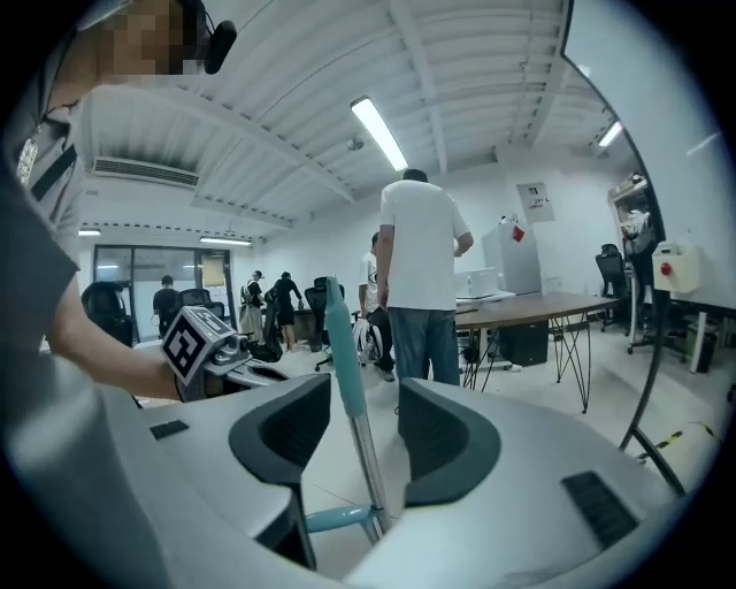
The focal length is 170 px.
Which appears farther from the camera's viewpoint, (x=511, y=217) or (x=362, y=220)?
(x=362, y=220)

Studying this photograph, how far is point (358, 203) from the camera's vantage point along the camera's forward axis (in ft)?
10.008

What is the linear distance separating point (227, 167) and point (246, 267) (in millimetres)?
3508

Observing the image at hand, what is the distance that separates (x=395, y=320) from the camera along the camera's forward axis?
0.869m

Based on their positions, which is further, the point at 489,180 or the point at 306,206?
the point at 306,206

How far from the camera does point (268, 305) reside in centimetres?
178.5

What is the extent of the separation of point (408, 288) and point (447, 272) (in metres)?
0.225

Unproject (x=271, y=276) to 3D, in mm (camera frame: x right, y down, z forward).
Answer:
(-2372, -389, 4152)

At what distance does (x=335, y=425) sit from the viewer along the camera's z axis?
3.625 ft

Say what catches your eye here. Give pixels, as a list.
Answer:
- handle [342,346]

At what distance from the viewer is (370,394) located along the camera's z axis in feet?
4.863

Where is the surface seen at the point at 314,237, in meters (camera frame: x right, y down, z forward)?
(-1.056, -1.152, 3.522)

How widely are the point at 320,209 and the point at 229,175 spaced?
1.905 m

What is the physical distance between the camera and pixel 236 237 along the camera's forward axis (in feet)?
12.025

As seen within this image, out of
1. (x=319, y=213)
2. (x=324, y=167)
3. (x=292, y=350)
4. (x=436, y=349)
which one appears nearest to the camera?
(x=436, y=349)

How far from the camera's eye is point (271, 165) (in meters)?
1.918

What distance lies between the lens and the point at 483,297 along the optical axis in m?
1.334

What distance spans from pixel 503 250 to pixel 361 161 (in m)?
2.237
